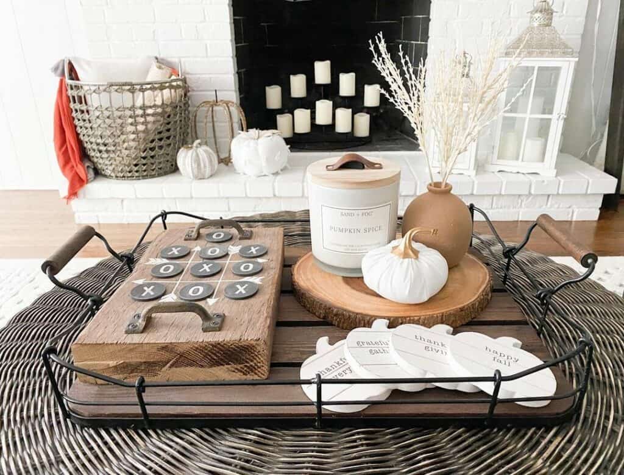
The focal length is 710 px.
the pumpkin-shaped wood tag at <503, 360> real-world length:
12.1cm
depth of the white candle jar at <351, 209>:
86.2cm
breadth of the white candle jar at <351, 209>:
11.0cm
